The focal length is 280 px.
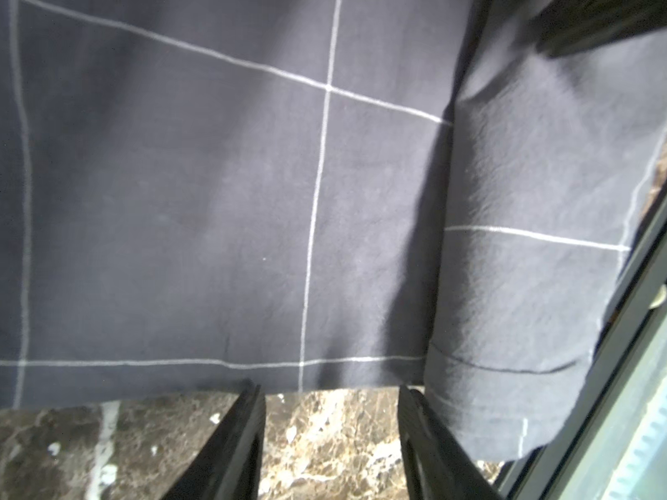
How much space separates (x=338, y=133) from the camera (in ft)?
0.308

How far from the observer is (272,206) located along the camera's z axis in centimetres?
9.5

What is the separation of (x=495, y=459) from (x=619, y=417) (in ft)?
0.514

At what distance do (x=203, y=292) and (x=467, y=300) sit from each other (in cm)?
9.3

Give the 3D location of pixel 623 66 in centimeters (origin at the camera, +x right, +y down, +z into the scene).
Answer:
(8.6, -5.1, 8.0)

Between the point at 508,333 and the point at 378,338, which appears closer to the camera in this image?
the point at 508,333

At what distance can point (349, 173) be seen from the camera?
0.320 ft

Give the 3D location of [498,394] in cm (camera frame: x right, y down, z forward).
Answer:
(5.9, 4.8, 10.0)

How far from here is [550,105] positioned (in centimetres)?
8.6

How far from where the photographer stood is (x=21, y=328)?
8.8 cm

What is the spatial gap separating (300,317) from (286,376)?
0.079ft

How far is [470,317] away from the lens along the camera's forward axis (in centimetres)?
9.9

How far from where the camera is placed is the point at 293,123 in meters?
0.090

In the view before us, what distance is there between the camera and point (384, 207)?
10.4 cm

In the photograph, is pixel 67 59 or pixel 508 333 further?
pixel 508 333

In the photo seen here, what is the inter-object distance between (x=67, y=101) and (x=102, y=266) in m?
0.045

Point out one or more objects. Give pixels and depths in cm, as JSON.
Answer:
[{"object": "pillowcase", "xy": [202, 195], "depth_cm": 8.9}]

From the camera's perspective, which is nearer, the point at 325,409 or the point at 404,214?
the point at 404,214
